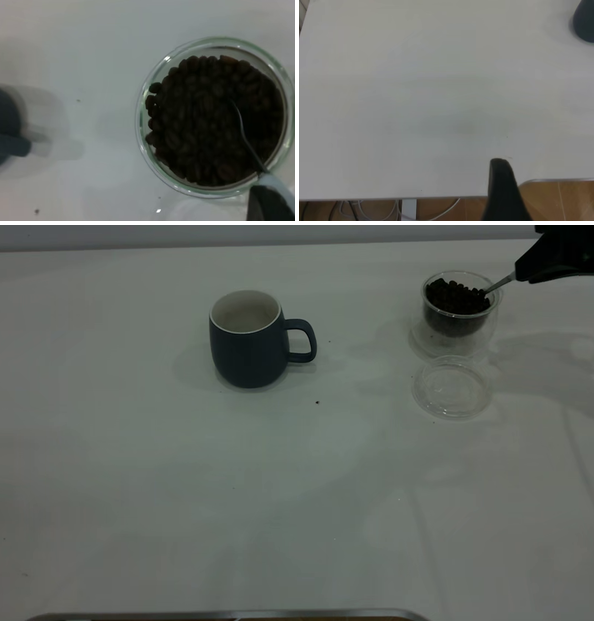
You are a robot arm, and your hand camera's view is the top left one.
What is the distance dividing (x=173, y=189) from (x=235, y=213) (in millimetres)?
48

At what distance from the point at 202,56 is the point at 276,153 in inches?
2.83

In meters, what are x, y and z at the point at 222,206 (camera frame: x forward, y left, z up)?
(0.248, -0.053, -0.069)

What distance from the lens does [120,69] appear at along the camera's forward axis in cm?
30.6

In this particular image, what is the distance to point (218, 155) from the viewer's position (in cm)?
19.2

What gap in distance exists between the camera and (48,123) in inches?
12.92

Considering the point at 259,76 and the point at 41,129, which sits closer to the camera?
the point at 259,76

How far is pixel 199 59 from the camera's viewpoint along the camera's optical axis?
212mm

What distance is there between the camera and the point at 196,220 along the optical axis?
0.831ft

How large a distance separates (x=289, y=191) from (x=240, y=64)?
9.2cm

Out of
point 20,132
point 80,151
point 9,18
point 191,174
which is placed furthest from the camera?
point 9,18

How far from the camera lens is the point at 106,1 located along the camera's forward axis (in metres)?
0.327

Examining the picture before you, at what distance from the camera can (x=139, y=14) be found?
30.9 centimetres

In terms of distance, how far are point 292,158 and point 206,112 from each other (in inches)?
3.17

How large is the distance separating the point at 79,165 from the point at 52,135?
4.2 centimetres

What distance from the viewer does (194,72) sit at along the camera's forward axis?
20.9 cm

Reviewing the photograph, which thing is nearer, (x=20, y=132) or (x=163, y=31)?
(x=163, y=31)

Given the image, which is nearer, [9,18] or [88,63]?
[88,63]

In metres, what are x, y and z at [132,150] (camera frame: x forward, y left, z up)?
(0.286, 0.012, -0.033)

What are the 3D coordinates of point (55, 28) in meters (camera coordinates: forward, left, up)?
(0.346, 0.090, 0.080)

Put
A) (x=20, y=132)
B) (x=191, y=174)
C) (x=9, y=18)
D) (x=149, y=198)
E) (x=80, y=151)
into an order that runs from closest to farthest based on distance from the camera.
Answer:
(x=191, y=174)
(x=149, y=198)
(x=80, y=151)
(x=20, y=132)
(x=9, y=18)

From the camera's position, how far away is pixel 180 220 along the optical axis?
0.258 meters
